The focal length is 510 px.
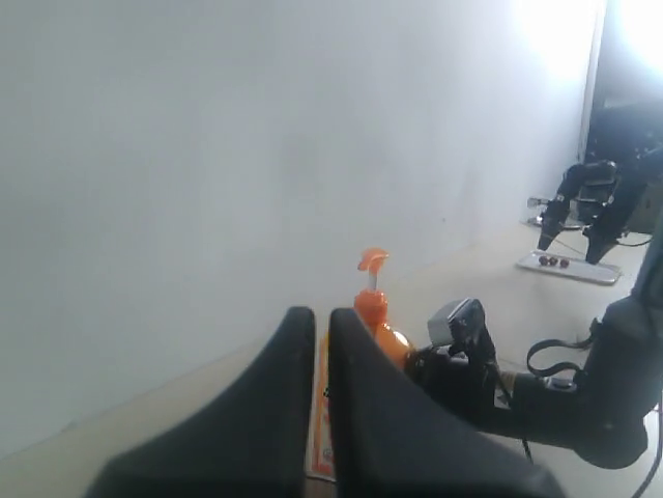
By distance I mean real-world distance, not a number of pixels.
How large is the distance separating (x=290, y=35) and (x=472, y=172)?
80.1 cm

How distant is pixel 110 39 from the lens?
2.066ft

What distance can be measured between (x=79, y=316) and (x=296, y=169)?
16.99 inches

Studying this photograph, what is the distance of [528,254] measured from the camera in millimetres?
1542

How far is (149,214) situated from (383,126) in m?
0.570

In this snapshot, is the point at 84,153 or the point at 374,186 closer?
the point at 84,153

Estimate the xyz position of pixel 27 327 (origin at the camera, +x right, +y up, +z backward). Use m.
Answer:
(-0.367, -0.123, -0.626)

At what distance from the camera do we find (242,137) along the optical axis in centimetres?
82.0

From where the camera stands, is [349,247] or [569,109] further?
[569,109]

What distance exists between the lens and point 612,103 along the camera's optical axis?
220.8 cm

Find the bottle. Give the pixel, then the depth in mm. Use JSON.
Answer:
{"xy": [373, 306], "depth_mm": 512}

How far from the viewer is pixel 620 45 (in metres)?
2.135

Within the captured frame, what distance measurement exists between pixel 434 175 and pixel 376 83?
35.2 centimetres

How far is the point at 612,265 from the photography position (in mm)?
1445

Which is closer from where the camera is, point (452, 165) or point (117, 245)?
point (117, 245)

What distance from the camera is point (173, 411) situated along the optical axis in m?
0.754

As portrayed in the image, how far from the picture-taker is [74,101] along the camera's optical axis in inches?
24.07

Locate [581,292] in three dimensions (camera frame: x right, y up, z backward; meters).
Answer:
(0.608, -0.159, -1.240)
